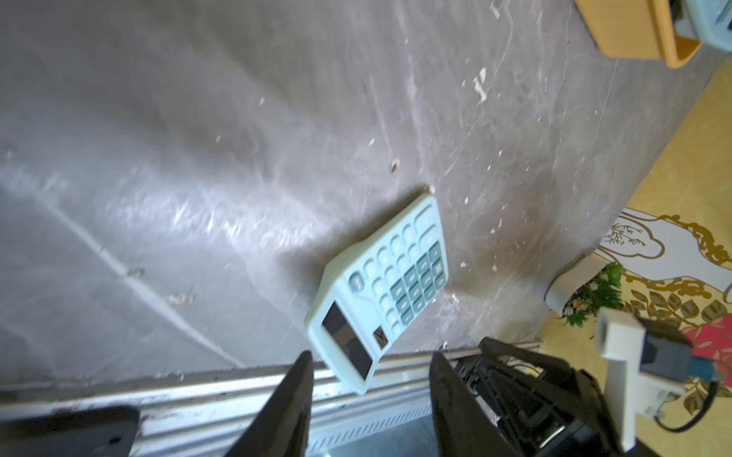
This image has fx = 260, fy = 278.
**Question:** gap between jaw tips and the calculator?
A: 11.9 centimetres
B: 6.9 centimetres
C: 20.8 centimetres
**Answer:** A

